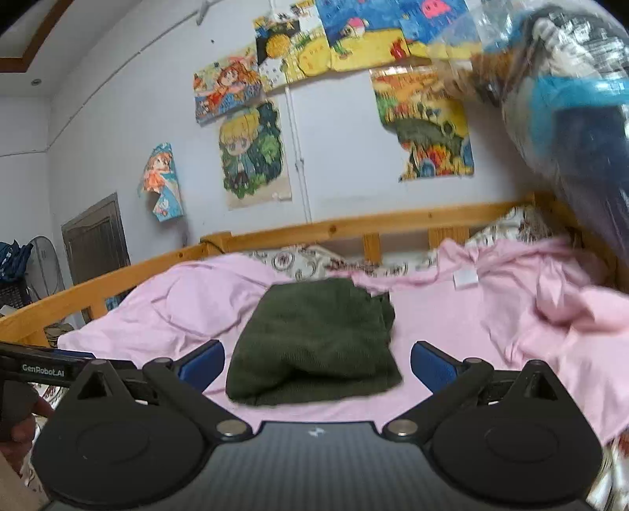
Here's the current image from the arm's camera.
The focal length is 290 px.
How much farther off is pixel <470, 268> than pixel <543, 127>?
=> 22.0 cm.
camera to pixel <87, 338> longer than camera to pixel <346, 214>? (yes/no)
=> No.
the depth at pixel <350, 486>?
=> 3.9 cm.
